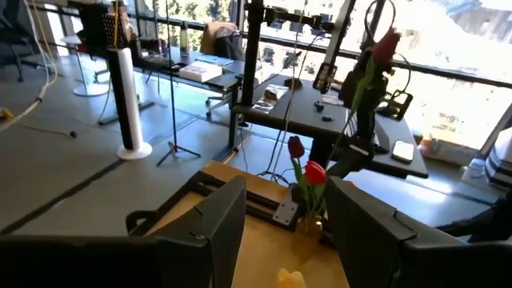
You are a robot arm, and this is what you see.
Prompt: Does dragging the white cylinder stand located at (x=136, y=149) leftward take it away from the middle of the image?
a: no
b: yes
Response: b

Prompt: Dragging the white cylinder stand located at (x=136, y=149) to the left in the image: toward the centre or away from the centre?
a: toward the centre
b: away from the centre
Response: b

